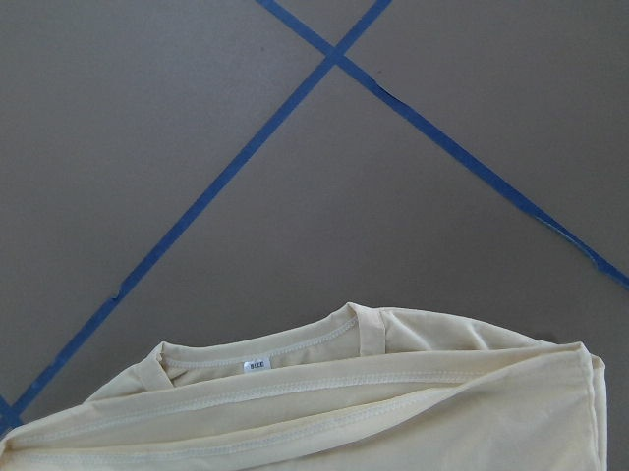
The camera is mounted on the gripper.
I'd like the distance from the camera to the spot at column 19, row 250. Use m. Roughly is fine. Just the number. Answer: 0.38
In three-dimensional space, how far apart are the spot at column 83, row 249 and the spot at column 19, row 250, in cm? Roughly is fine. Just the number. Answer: 6
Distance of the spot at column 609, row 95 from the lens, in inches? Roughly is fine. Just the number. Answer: 13
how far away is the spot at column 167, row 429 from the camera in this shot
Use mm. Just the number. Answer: 343
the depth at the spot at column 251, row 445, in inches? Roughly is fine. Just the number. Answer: 13
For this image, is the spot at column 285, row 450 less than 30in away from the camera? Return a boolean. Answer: True
